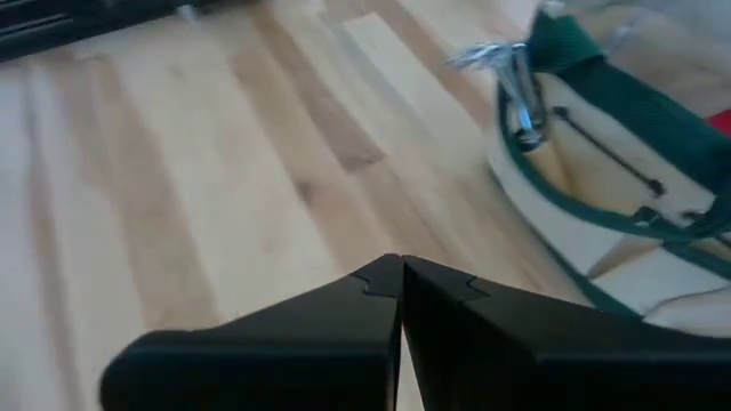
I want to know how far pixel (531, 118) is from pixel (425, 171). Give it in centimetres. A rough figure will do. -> 12 cm.
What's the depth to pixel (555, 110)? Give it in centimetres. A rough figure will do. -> 19 cm.
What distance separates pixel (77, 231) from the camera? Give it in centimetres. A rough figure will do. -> 28 cm.
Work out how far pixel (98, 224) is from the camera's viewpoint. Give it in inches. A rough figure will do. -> 11 in.
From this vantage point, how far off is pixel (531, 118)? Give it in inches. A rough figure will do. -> 8 in.
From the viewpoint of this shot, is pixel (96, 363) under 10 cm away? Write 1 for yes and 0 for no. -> 0
